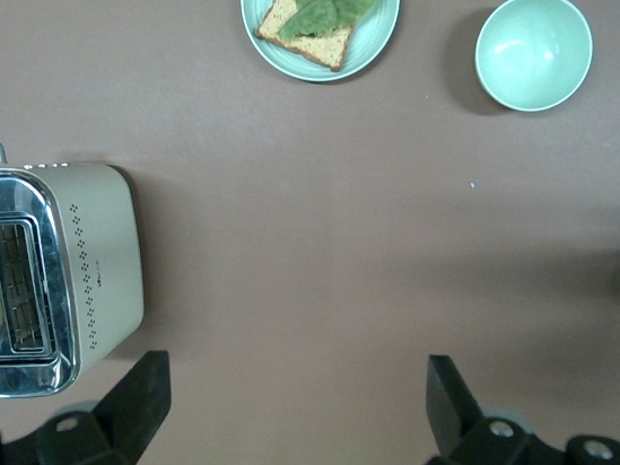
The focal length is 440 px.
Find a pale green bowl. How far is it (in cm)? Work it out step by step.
Location: (534, 42)
Opposite edges: (476, 51), (592, 51)
Span in the image = 592 − 476 = 116 px
Actual span ≈ 13.3 cm
Distance = focal length × actual span ÷ span in the image = 440 × 13.3 ÷ 116 = 50.4 cm
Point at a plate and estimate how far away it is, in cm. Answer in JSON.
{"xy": [374, 40], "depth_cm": 55.9}
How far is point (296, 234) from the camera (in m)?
0.615
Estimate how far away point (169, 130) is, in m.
0.603
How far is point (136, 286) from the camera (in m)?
0.601
